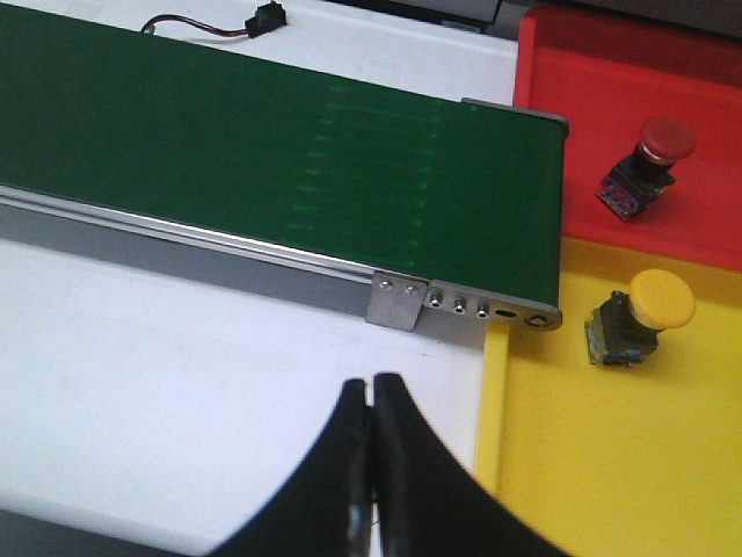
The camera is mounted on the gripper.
**Question:** Tapping the yellow button at 663,302 on its right edge sends it which way, away from the centre or toward the centre of the image?
**Answer:** Toward the centre.

**Question:** Which of the yellow button at 663,302 or the red dome-capped push button at 668,138 would a wiper moving downward from the image's top border reach sooner?
**Answer:** The red dome-capped push button.

